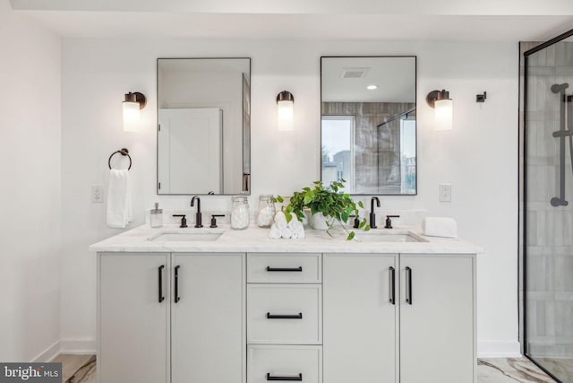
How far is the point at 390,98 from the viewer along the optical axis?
2.16 metres

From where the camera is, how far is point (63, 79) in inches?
85.9

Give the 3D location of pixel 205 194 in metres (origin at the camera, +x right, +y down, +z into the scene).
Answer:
(-0.57, 0.02, 2.21)

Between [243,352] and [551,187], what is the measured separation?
2.13 meters

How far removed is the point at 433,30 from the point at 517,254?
162cm

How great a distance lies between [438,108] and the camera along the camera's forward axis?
2.10m

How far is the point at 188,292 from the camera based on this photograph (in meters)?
1.60

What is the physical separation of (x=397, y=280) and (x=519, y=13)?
1674mm

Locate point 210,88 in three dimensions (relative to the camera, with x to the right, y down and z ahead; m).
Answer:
(-0.53, -0.72, 2.18)

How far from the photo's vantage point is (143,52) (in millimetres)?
2193

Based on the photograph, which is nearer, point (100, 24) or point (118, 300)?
point (118, 300)

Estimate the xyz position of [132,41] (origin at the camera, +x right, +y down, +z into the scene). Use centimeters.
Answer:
(-107, -105, 219)

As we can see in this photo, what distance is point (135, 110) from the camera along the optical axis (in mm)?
2119

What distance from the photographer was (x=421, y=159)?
7.18 feet

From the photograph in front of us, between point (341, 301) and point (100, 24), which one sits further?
point (100, 24)

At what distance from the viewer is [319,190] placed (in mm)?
1907

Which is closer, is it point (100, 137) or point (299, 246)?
point (299, 246)

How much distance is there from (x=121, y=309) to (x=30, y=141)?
1203 millimetres

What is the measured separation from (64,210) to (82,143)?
19.0 inches

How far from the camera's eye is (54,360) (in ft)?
6.92

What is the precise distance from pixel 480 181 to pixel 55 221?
294cm
